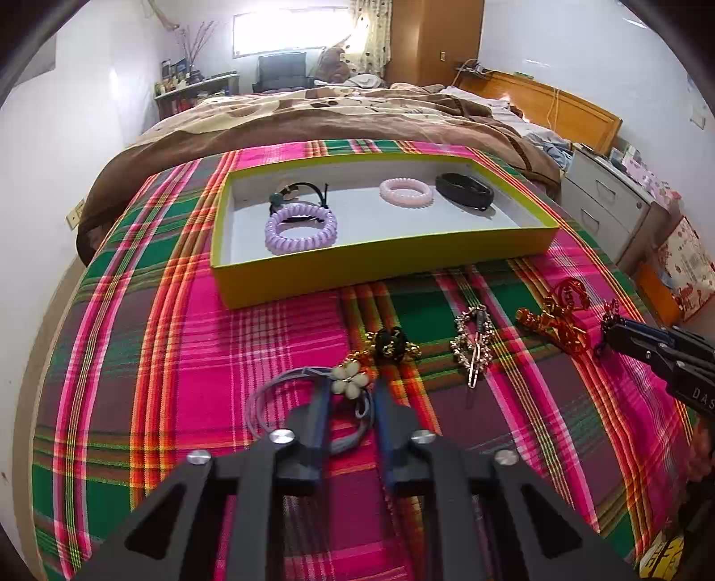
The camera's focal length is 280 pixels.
What depth does the camera see pixel (528, 108) at?
Answer: roughly 43 inches
What margin of depth does pixel (459, 188) have over pixel (314, 477)?
Answer: roughly 7 inches
Distance, pixel (459, 188) to pixel (314, 477)?
Answer: roughly 11 inches
Could you estimate how far pixel (304, 370) is from the camera?
Answer: roughly 5 inches
Along the viewing direction, how far away is pixel (447, 99)?
Answer: roughly 41 inches
Compare pixel (179, 122) with pixel (347, 164): which one is closer to the camera?
Answer: pixel (347, 164)
How distant is pixel (304, 370) from pixel (528, 108)?
Answer: roughly 77 inches
how far apart pixel (179, 122) and pixel (347, 164)
Answer: roughly 35 inches
